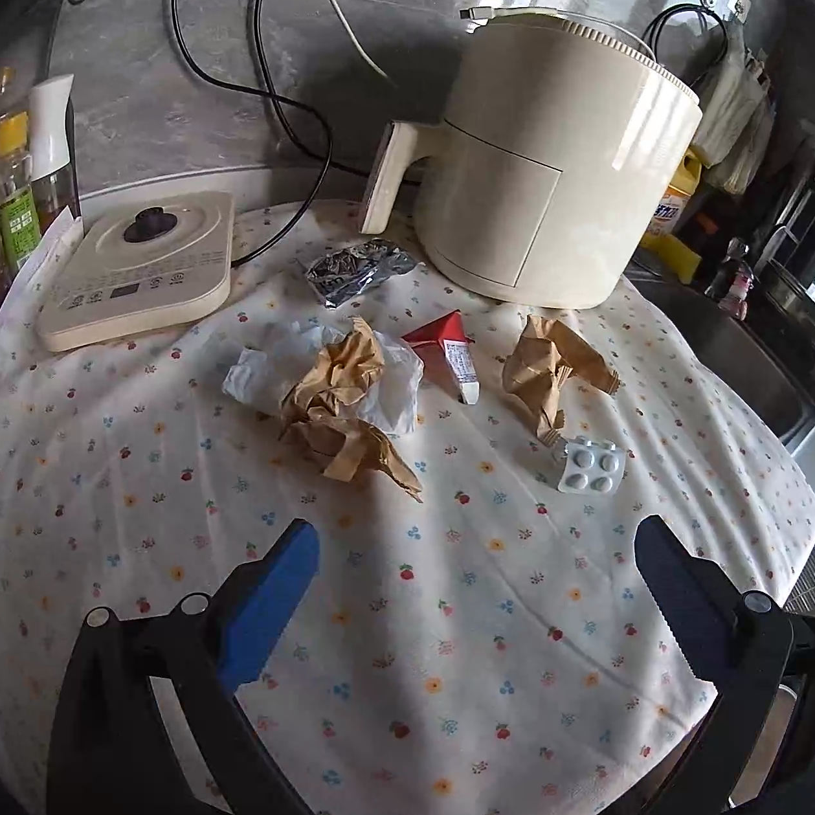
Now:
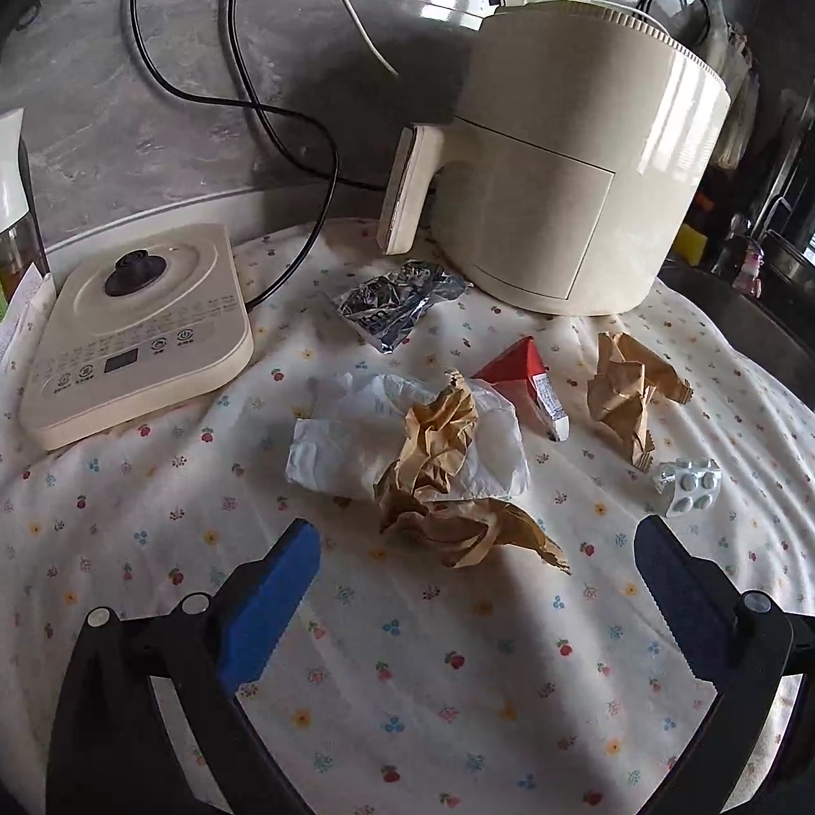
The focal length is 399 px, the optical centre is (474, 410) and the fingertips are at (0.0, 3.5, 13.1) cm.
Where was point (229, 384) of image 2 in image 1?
[203, 319]
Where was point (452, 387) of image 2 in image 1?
[353, 330]
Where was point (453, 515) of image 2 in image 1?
[323, 425]
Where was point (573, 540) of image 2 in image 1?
[451, 487]
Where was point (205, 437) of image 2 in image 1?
[174, 354]
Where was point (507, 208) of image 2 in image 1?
[468, 200]
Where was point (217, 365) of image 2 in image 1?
[195, 301]
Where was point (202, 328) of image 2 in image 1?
[192, 273]
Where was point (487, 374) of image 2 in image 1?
[412, 336]
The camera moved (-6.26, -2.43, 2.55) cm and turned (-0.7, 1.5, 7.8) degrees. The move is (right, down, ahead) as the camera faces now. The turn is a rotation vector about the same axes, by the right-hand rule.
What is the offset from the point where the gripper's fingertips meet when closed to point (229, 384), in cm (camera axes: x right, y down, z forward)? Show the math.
In image 1: (203, 319)
Lens distortion: too large to triangulate
Estimated depth ~ 19.0 cm
Right of the camera ~ -13.5 cm
Down from the camera ~ -1.4 cm
From the fingertips = (right, down, depth) - fingertips = (-13.5, -1.4, 19.0) - (0.0, 3.5, 13.1) = (-13.5, -4.9, 5.9) cm
Would the fingertips close on that exact spot? no
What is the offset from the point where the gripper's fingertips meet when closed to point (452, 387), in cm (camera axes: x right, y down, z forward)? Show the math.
In image 1: (353, 330)
Lens distortion: small
Corrected for the turn = (353, 330) rotated by (0.7, -1.5, -7.8) degrees = (331, 342)
Shift in x = 331 - 452 = -121 px
Pixels from centre = 331 - 474 = -143 px
Depth = (focal length * move right - pixels from centre * move ahead) / shift = (399 * (-6.26) - (-143) * 2.55) / (-121) = (-2497.74 - (-364.65)) / (-121) = -2133.09 / (-121) = 17.6 cm
Right of the camera = (x - centre x) * depth / focal length = (452 - 474) * 17.6 / 399 = -1.0 cm
Down from the camera = (y - centre y) * depth / focal length = (387 - 410) * 17.6 / 399 = -1.0 cm
From the fingertips = (right, down, depth) - fingertips = (-1.0, -1.0, 17.6) - (0.0, 3.5, 13.1) = (-1.0, -4.5, 4.5) cm
Would the fingertips close on that exact spot? no
